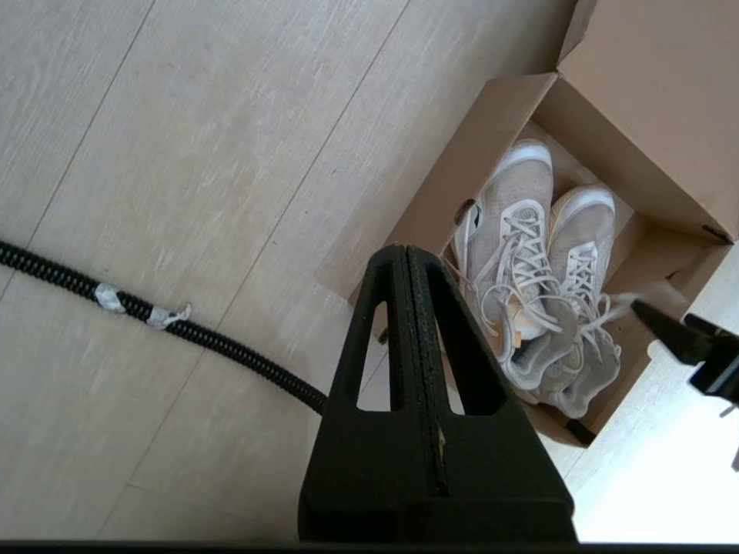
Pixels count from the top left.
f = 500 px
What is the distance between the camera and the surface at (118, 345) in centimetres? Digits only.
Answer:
54.5
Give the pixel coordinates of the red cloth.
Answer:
Red cloth not visible
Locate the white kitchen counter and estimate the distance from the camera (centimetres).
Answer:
White kitchen counter not visible
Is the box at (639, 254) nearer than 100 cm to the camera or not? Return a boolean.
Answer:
True
